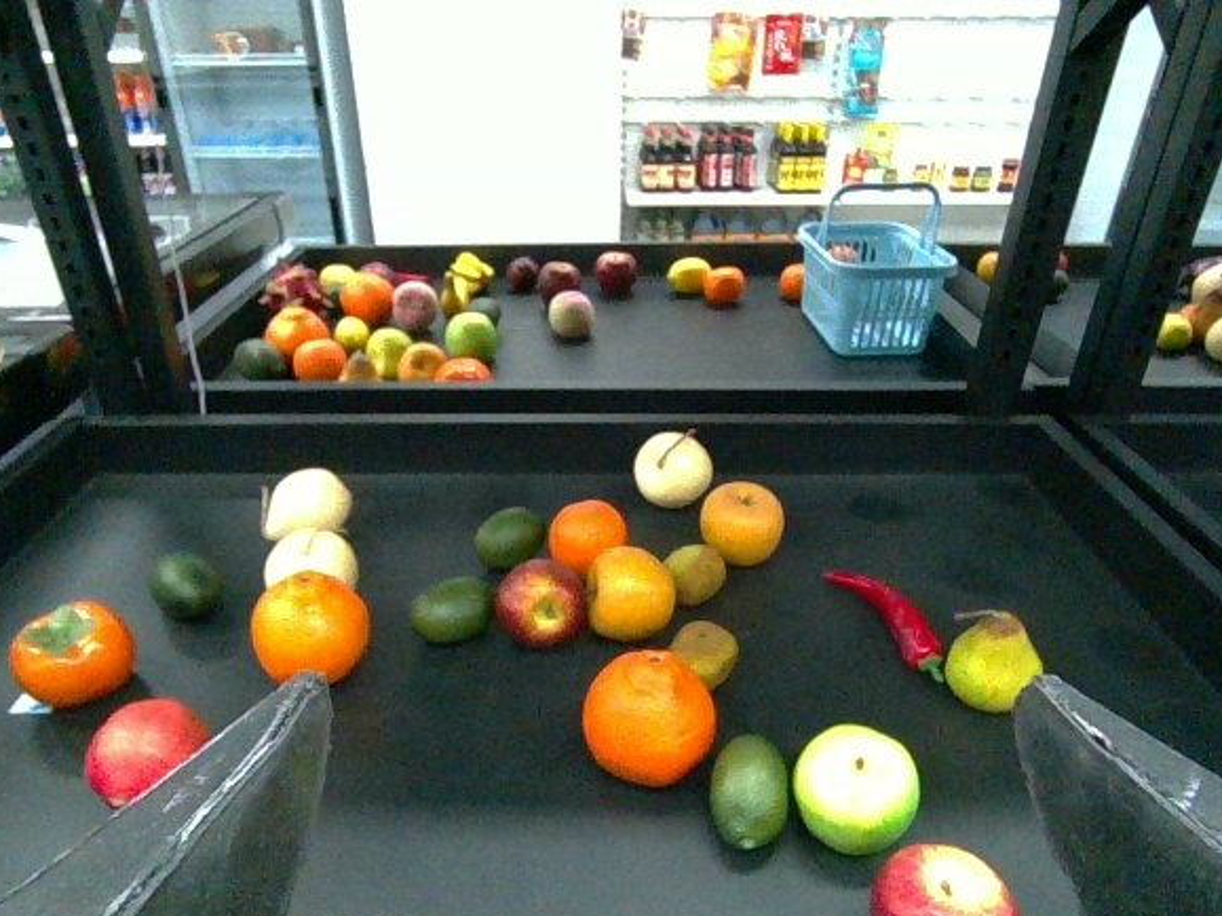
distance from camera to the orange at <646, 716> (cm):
60.2
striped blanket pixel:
not in frame
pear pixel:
<995, 657>
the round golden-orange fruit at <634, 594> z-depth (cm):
75.4
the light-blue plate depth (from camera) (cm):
no light-blue plate in view
